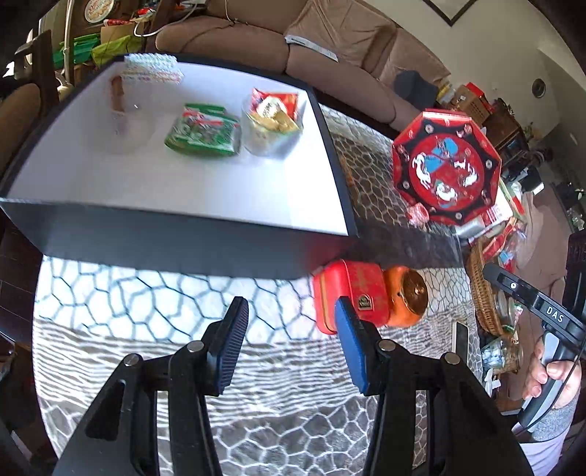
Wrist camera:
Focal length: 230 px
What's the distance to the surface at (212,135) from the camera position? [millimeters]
approximately 277 mm

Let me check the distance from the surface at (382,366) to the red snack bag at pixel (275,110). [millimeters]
approximately 327 mm

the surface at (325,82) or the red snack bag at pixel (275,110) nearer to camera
the red snack bag at pixel (275,110)

